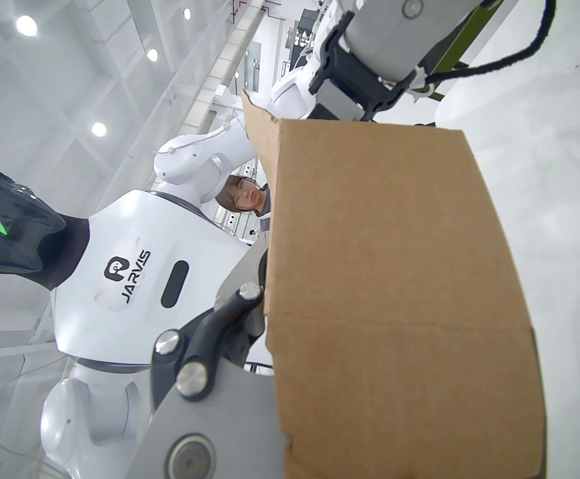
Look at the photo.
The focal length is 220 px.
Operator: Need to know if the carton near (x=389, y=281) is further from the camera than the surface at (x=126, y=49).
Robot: no
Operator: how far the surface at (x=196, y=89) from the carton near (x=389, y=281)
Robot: 660.5 cm
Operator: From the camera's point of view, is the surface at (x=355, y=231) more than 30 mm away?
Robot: yes
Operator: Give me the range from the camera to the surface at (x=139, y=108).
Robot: 426.1 cm
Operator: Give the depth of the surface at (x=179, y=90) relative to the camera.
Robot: 492.5 cm
